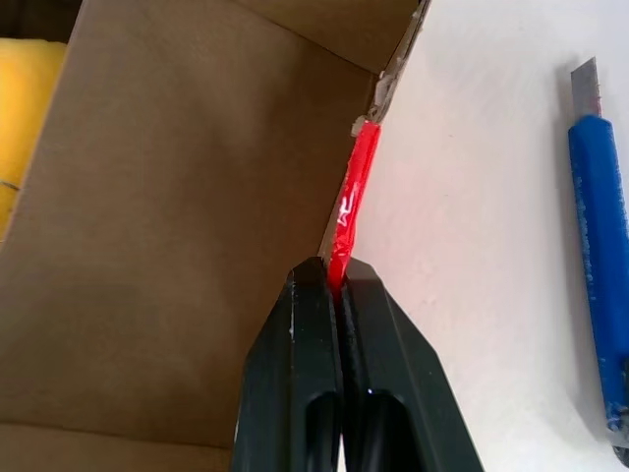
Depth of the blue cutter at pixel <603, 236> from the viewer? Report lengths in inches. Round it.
Estimated at 5 inches.
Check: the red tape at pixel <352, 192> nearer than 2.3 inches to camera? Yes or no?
No.
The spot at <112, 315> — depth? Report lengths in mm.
The depth is 123 millimetres.
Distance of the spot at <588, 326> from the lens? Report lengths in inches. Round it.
Somewhere near 6 inches.
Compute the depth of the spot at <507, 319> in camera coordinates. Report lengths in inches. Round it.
I'd estimate 6 inches.
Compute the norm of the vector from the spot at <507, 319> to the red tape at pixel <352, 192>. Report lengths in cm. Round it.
Roughly 10 centimetres.
